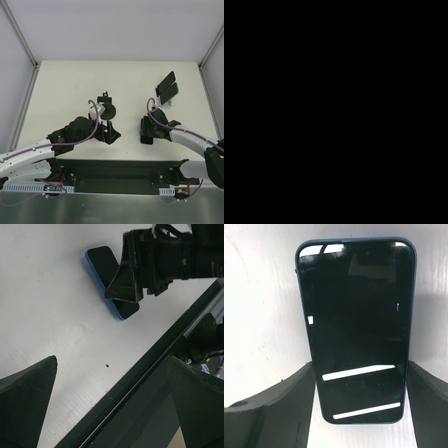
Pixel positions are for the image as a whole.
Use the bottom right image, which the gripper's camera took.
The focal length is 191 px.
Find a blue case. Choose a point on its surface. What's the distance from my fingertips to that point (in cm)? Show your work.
Where the fingertips would meet: at (362, 366), depth ≈ 14.9 cm
Blue case: at (356, 322), depth ≈ 12.2 cm
Ahead = object depth − fingertip depth = 12.2 − 14.9 = -2.7 cm
Right of the fingertips ≈ -0.4 cm
Down from the fingertips ≈ -3.2 cm
Distance = √(ahead² + right² + down²) = √((-2.7)² + (-0.4)² + (-3.2)²) = 4.2 cm
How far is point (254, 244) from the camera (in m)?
0.141
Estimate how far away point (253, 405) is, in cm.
7.2
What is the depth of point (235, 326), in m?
0.172
